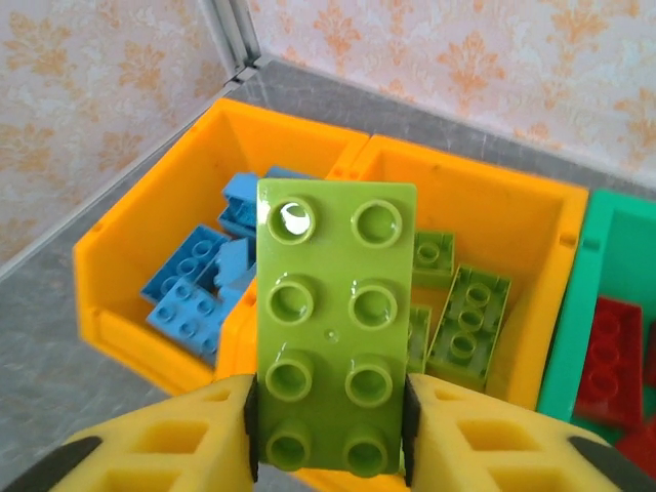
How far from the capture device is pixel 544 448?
0.060 metres

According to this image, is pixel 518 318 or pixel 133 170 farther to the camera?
pixel 133 170

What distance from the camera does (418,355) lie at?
21.6 centimetres

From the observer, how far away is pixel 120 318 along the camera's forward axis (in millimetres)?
238

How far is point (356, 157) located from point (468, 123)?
16.6cm

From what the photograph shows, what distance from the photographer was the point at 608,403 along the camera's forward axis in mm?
193

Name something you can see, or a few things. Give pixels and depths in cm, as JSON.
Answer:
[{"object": "lime green brick", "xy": [332, 308], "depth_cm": 8.3}, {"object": "green bin", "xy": [579, 297], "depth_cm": 16.7}]

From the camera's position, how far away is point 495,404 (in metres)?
0.074

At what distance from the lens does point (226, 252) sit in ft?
0.862

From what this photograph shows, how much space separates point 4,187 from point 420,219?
0.383m

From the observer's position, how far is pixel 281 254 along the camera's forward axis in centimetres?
8.3

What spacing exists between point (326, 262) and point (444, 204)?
17.4cm

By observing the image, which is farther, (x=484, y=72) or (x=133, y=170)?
(x=133, y=170)

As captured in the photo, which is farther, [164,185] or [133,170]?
[133,170]

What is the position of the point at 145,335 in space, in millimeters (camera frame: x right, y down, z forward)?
(-106, 53, 225)

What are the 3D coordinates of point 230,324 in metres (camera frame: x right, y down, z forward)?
(-0.047, 0.038, 0.184)

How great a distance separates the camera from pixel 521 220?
0.710 ft

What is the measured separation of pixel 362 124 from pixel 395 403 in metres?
0.315
